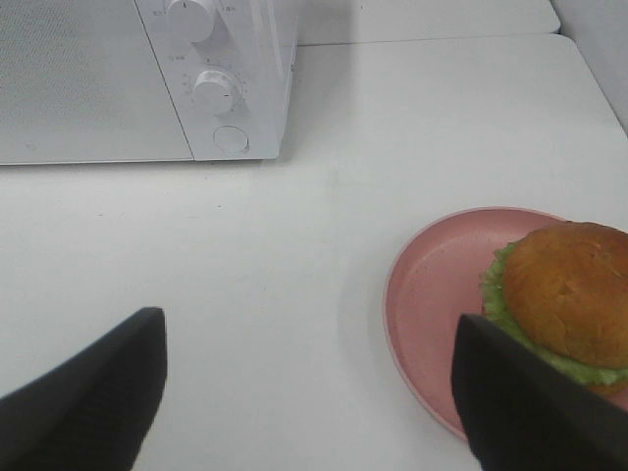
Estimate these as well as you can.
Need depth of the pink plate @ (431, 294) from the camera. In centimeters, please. Its depth is about 40.9 cm.
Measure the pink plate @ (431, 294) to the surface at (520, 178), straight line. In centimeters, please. 16.7 cm or so.
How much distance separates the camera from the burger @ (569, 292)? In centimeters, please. Maybe 29.3 cm.
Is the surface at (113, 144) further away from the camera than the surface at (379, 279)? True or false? true
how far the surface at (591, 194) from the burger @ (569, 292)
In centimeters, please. Approximately 21.5 cm.
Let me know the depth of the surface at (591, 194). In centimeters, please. I'd say 46.6 cm.
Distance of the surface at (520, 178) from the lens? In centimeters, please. Roughly 48.6 cm from the viewpoint.
